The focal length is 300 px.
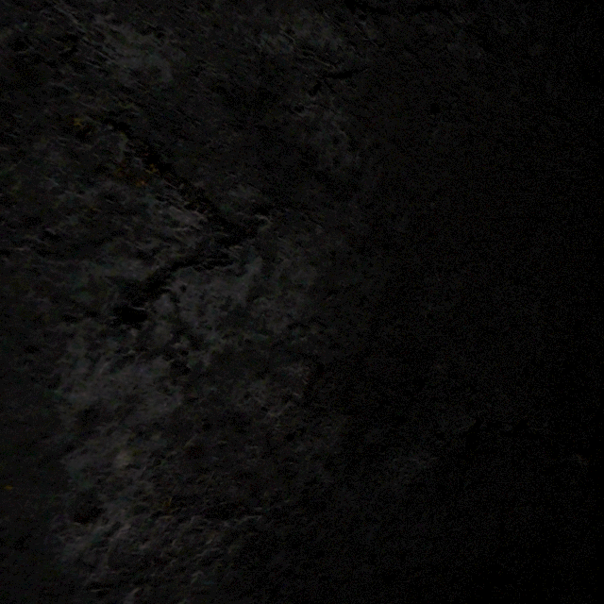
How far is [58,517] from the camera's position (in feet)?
2.66

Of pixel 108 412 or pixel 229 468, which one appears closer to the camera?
pixel 108 412

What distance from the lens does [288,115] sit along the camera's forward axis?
1.11 m

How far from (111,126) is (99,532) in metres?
1.17

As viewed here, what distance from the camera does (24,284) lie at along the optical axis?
81cm

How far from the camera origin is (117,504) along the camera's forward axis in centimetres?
86

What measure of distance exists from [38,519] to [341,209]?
1.32 meters

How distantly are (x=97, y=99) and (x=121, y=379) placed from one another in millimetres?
827

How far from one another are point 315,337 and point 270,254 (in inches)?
13.5

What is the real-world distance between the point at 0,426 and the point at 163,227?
669mm

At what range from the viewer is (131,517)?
2.86 feet

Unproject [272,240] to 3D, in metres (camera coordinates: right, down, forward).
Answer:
(-0.11, -0.22, 1.07)

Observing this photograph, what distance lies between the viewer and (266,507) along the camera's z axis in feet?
3.34

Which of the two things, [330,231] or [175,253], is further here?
[330,231]

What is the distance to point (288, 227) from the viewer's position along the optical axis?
1.09 metres

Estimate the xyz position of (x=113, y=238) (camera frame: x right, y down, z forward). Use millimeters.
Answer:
(-554, -188, 889)

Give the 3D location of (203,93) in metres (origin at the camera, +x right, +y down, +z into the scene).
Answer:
(-0.33, -0.69, 1.00)

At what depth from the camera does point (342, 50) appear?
3.98 ft

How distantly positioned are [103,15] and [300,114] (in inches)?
25.7

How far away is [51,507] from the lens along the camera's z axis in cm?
81

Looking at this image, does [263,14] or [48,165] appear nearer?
[48,165]
